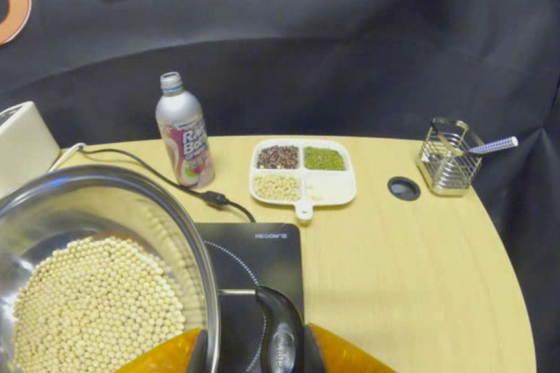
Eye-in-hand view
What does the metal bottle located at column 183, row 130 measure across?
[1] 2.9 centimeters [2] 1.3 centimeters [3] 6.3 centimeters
3
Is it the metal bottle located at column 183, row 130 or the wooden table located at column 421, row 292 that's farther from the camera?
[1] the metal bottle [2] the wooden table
1
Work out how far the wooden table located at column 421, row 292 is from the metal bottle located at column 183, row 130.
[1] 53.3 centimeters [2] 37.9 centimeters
2
